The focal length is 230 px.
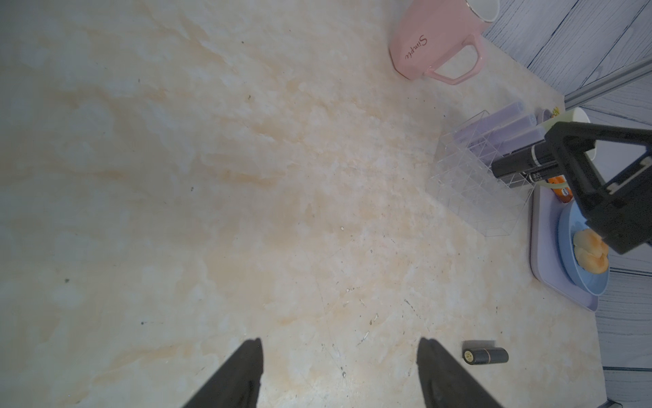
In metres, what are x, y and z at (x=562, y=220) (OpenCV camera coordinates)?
(0.478, 0.007, 0.475)

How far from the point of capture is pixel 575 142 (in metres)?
0.184

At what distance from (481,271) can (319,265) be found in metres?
0.275

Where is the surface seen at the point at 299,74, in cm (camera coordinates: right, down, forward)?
(-3.9, -14.9, 25.7)

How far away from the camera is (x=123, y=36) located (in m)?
0.186

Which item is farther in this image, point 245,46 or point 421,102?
point 421,102

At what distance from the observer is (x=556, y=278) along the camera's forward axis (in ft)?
1.481

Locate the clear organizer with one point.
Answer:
[483, 197]

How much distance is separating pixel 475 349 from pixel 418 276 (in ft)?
0.426

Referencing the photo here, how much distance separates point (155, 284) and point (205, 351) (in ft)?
0.206

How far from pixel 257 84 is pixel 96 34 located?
12.0cm

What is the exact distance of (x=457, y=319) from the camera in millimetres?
317

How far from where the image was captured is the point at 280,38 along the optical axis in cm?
25.2

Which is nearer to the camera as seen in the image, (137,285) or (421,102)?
(137,285)

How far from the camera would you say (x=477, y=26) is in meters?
0.245

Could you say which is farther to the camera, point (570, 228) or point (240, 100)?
point (570, 228)

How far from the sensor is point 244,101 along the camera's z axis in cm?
22.4

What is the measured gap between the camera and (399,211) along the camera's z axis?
297 mm
